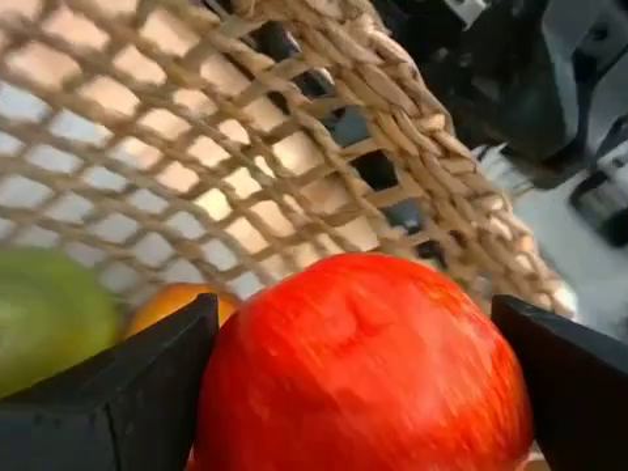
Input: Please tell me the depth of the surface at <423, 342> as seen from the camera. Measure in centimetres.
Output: 7.8 centimetres.
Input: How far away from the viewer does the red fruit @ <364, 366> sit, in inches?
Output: 3.0 inches.
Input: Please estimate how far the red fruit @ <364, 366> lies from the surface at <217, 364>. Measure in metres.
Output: 0.032 metres.
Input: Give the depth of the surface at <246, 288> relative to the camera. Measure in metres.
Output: 0.240 metres.
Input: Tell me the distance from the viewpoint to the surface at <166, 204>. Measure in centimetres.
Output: 22.9 centimetres.
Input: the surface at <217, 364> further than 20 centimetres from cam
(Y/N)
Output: N.
